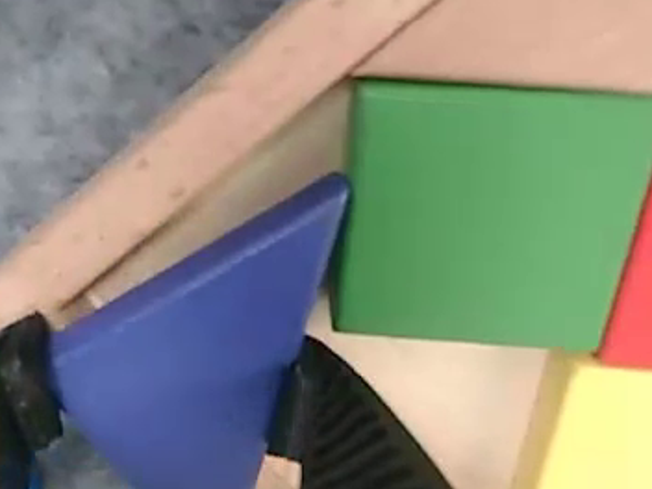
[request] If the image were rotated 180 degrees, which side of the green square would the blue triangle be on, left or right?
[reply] right
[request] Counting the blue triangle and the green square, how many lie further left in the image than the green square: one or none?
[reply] one
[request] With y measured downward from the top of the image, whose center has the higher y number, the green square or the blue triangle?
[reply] the blue triangle
